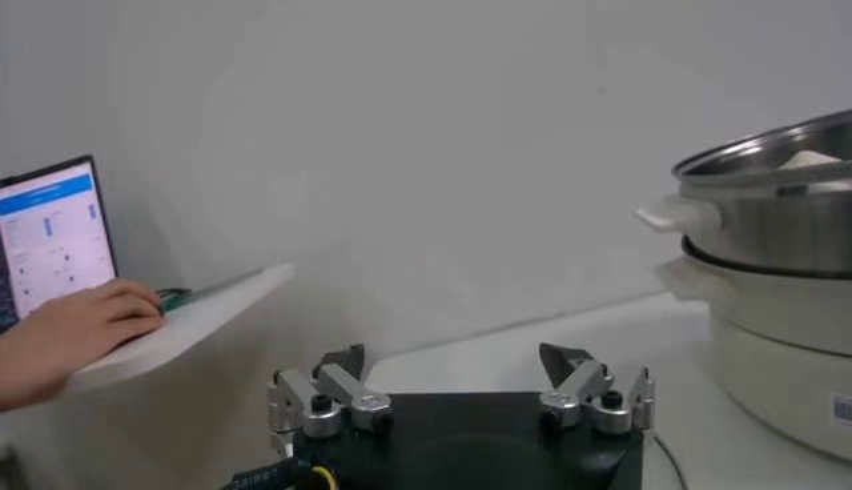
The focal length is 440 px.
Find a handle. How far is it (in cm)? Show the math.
Pixel: (675, 215)
Edges: (634, 212), (720, 216)
Size in pixels = √((720 − 634)² + (216 − 212)²) = 86 px
Real size ≈ 7.4 cm
Distance from the camera = focal length × real size ÷ size in pixels = 440 × 7.4 ÷ 86 = 37.9 cm
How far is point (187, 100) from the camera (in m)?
0.73
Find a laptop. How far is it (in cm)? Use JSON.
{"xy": [57, 258], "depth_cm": 69.9}
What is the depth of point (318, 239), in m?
0.74
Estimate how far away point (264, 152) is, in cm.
72.4
